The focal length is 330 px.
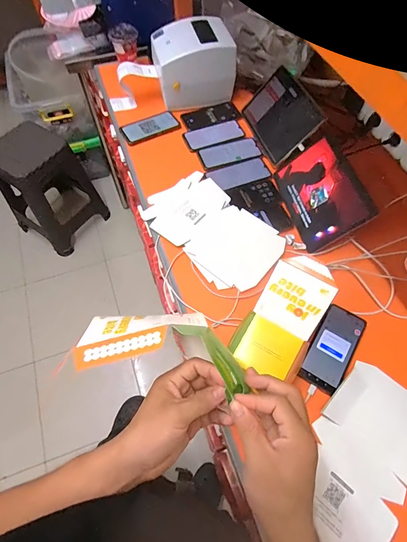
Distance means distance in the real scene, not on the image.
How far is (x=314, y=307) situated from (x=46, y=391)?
1.28 meters

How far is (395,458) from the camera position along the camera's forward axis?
1.804 ft

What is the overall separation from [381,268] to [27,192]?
161.7 cm

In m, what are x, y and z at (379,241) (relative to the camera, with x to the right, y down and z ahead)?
(0.404, -0.067, 0.752)

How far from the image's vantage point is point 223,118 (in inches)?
39.43

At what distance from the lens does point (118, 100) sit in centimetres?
106.2

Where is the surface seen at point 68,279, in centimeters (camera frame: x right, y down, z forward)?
(-74.3, 4.6, 180.1)

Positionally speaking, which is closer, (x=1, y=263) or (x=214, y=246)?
(x=214, y=246)

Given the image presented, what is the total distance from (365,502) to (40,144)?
196.5 cm

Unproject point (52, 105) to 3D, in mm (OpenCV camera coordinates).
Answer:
(-749, -819, 1616)

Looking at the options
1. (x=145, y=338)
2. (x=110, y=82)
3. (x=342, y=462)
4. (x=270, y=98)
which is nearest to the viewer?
(x=145, y=338)

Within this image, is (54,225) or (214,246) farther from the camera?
(54,225)

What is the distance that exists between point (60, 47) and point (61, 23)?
205mm

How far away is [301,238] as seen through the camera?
0.77m

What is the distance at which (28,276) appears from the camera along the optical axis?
1.79 meters

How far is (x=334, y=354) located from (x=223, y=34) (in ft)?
2.96

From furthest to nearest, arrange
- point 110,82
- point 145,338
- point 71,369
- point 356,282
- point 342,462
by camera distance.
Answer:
point 71,369 > point 110,82 > point 356,282 > point 342,462 > point 145,338

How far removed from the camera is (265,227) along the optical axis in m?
0.79

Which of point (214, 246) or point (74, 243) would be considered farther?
point (74, 243)

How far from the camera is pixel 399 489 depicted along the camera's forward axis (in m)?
0.53

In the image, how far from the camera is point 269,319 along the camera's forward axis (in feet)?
1.93

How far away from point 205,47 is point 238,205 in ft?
1.52

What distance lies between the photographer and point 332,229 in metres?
0.72
